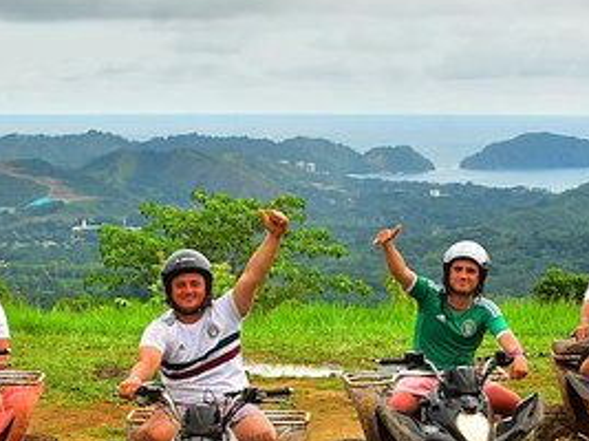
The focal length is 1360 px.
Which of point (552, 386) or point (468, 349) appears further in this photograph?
point (552, 386)

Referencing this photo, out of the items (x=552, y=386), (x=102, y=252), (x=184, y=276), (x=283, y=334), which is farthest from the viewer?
(x=102, y=252)

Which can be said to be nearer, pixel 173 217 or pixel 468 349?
pixel 468 349

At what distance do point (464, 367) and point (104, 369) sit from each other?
8722mm

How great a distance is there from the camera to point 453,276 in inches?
376

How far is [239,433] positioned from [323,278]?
3456cm

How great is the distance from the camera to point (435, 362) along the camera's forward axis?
31.6 ft

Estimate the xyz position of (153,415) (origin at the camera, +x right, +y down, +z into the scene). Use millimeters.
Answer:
(-873, 1208, 8371)

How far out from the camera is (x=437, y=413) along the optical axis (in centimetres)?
853

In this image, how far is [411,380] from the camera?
9.27 metres

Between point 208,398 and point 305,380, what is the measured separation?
791cm

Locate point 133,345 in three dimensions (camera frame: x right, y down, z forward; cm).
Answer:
(-220, 171, 1852)

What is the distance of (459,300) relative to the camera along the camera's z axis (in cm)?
956

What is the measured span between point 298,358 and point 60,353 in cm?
314

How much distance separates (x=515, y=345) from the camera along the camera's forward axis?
885 cm

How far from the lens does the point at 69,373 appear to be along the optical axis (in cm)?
1637

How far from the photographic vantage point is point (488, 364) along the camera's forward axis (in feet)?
29.2

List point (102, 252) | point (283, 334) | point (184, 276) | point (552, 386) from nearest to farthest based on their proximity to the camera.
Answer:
point (184, 276) → point (552, 386) → point (283, 334) → point (102, 252)

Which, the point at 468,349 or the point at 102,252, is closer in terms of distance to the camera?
the point at 468,349

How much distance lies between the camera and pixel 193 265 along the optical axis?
8.56 m

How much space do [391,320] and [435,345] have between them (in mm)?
11194

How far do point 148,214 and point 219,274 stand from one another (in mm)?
10256

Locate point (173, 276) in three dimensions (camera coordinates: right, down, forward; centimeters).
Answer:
(-77, 36, 864)
